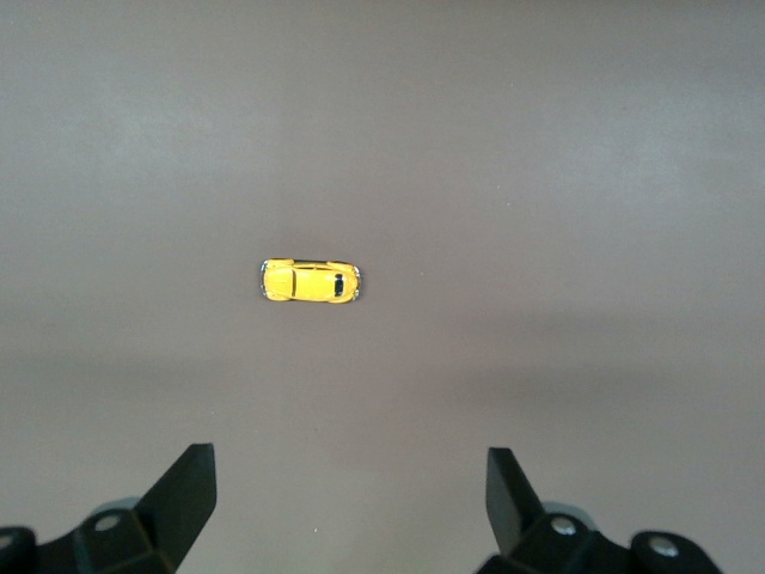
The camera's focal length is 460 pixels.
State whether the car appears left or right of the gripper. Left.
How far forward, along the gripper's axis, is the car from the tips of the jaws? About 35.4cm.
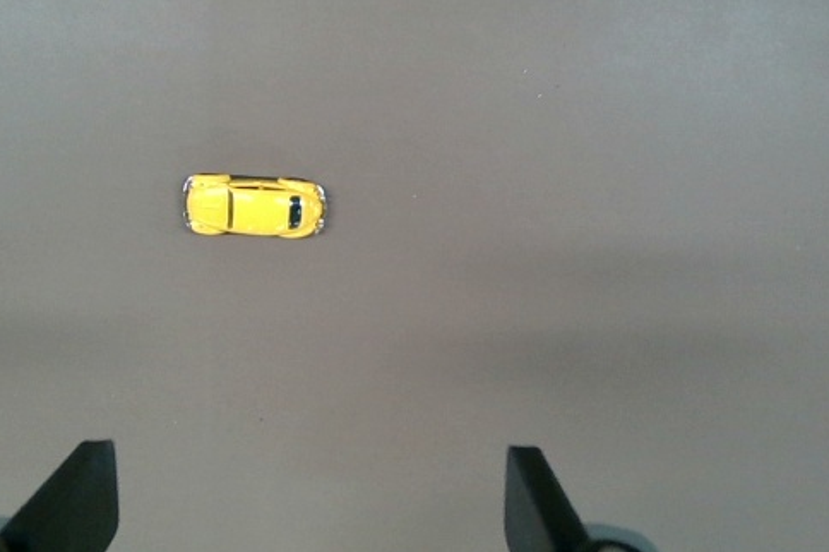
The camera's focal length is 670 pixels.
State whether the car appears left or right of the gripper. Left.
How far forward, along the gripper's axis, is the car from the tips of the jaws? About 34.8cm.
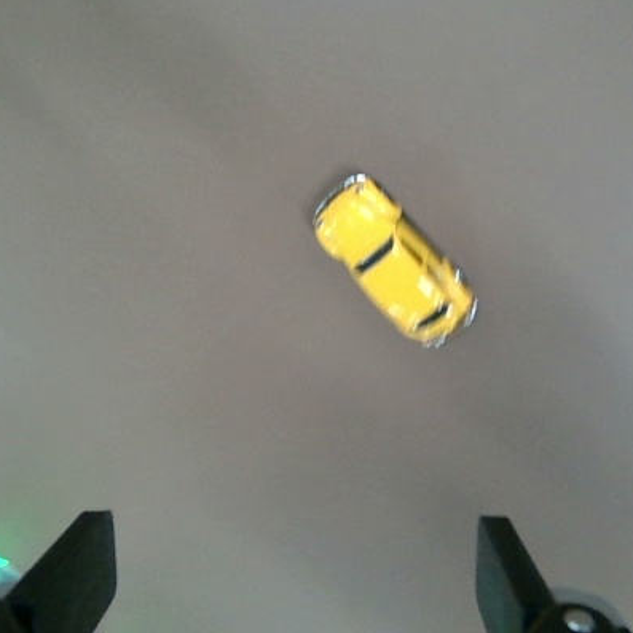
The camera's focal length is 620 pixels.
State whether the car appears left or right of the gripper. Right.
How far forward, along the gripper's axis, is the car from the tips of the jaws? About 18.8cm.
